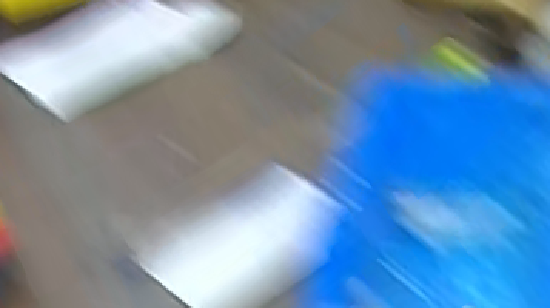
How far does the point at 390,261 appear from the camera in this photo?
50.7cm

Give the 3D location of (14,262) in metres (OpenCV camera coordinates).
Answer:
(-0.152, 0.064, 0.513)

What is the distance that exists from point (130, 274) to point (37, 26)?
16.22 inches

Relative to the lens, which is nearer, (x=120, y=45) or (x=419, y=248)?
(x=419, y=248)

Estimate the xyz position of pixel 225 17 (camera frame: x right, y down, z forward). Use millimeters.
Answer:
(-46, -128, 828)

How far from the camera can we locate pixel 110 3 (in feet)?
2.779

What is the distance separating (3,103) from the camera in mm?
706

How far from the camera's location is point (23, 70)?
80.9 centimetres

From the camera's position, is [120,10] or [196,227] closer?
[196,227]

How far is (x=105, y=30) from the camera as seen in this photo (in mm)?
829

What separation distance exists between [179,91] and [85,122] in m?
0.085

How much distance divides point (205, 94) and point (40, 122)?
0.144 meters

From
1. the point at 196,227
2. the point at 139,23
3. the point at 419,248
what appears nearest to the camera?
the point at 419,248

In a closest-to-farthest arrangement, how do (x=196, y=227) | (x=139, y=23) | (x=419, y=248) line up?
(x=419, y=248), (x=196, y=227), (x=139, y=23)

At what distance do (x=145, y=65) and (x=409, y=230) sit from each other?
1.357ft

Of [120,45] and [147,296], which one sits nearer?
[147,296]

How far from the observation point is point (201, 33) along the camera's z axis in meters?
0.848

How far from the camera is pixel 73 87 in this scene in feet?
2.749

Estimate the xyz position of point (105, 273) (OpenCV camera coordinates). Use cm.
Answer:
(-10.3, 7.3, 53.6)

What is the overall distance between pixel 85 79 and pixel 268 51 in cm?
18.6

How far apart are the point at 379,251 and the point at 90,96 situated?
43.6 centimetres

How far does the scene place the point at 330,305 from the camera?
0.440 metres

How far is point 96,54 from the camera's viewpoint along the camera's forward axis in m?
0.829
